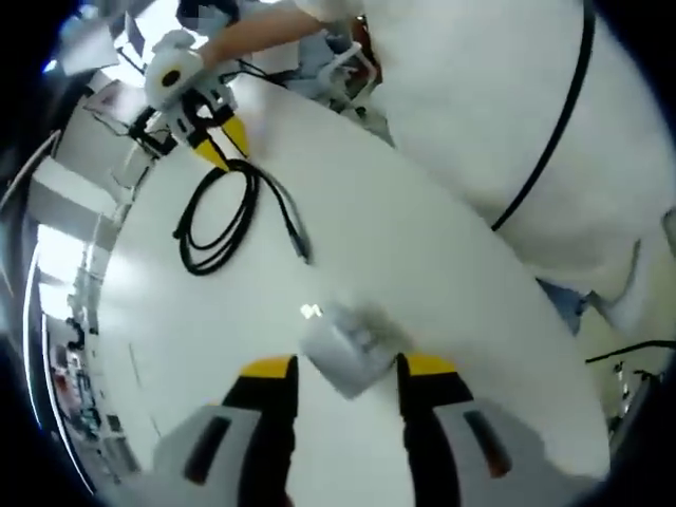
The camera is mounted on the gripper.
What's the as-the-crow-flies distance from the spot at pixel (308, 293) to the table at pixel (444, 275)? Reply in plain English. Taking depth into account, the spot at pixel (308, 293) and the table at pixel (444, 275) are 97 mm apart.
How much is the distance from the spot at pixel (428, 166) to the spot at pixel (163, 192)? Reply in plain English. Measured in 3D, the distance from the spot at pixel (428, 166) to the spot at pixel (163, 192) is 494 mm.
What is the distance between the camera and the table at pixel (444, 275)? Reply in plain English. The depth of the table at pixel (444, 275) is 133 mm.
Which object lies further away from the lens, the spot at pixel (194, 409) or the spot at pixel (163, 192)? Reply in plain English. Of the spot at pixel (194, 409) and the spot at pixel (163, 192), the more distant from the viewpoint is the spot at pixel (163, 192).
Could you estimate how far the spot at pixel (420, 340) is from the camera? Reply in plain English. Relative to the camera, the spot at pixel (420, 340) sits at a depth of 127 mm.
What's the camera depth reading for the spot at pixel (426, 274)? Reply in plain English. The spot at pixel (426, 274) has a depth from the camera of 138 mm.
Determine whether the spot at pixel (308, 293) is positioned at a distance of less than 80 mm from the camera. no
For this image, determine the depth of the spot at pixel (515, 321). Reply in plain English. Seen from the camera, the spot at pixel (515, 321) lies at a depth of 106 mm.
